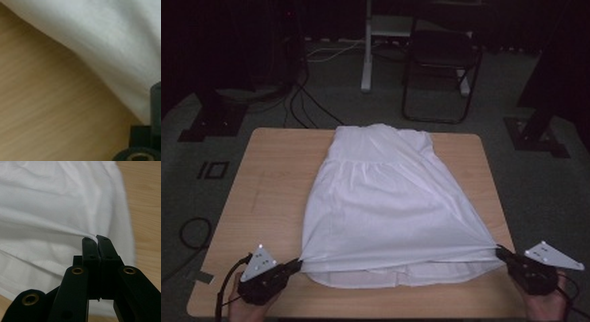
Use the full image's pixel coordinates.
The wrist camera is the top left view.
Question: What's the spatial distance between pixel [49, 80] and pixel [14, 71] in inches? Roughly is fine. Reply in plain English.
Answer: The distance from pixel [49, 80] to pixel [14, 71] is 1 in.

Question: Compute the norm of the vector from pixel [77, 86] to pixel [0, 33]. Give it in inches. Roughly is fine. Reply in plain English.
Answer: Taking depth into account, pixel [77, 86] and pixel [0, 33] are 3 in apart.

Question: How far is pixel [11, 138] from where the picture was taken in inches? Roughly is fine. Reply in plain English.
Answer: The distance between the lens and pixel [11, 138] is 8 in.

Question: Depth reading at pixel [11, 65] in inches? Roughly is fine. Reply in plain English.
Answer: The depth of pixel [11, 65] is 9 in.

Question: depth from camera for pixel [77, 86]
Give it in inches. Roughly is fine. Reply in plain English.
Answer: Pixel [77, 86] is at a depth of 8 in.

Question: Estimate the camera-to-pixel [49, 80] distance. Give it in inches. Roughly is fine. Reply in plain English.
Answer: Looking through the camera, pixel [49, 80] is about 8 in away.

